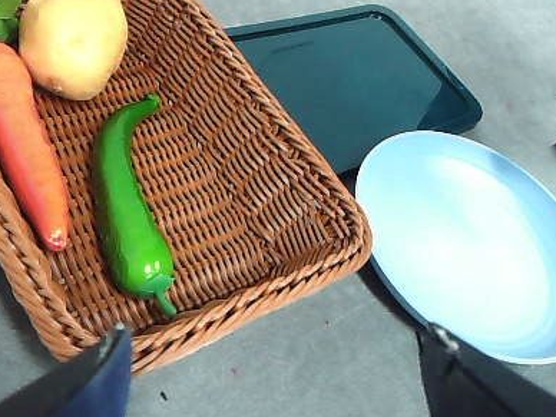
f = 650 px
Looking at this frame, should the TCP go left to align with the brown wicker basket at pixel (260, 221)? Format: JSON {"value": true}
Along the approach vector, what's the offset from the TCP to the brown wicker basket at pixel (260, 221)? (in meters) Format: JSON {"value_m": 0.28}
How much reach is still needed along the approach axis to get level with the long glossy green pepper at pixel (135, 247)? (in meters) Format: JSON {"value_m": 0.19}
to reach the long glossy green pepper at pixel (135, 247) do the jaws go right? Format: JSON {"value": false}
